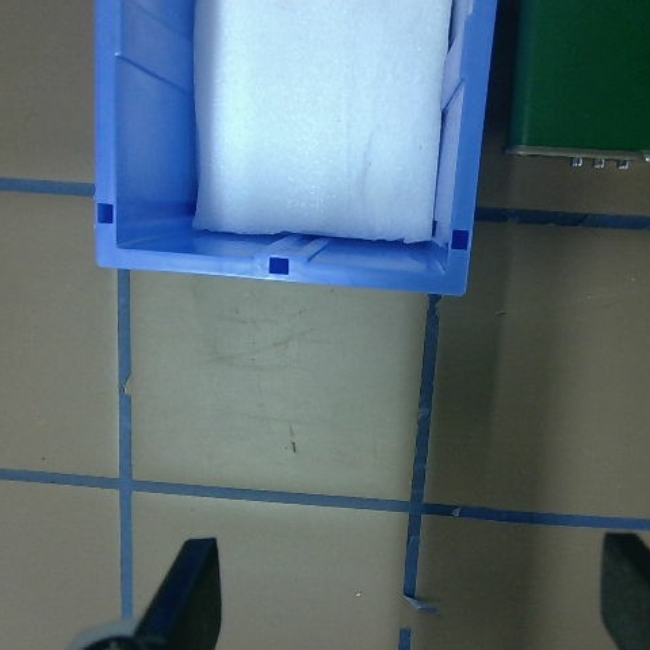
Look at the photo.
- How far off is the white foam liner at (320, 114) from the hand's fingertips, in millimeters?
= 330
